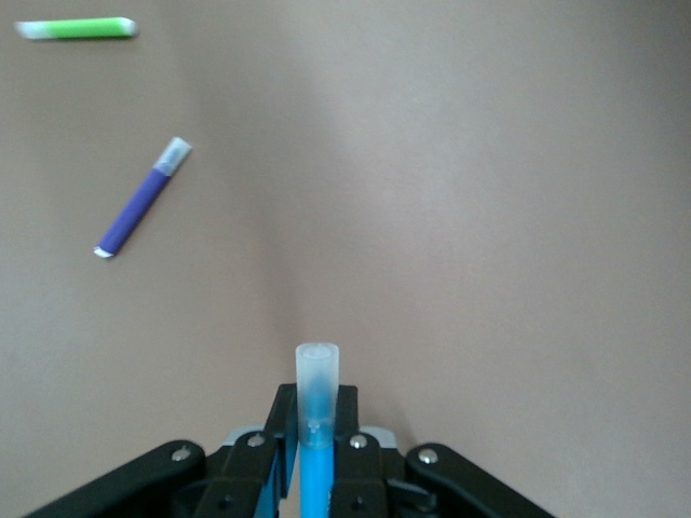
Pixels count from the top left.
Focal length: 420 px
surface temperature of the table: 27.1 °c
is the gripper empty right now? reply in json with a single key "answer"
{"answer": "no"}

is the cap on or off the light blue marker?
cap on

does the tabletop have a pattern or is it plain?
plain, no pattern

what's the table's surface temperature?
the table's surface is at 27.1 °c.

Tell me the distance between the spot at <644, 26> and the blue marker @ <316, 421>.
0.376 m

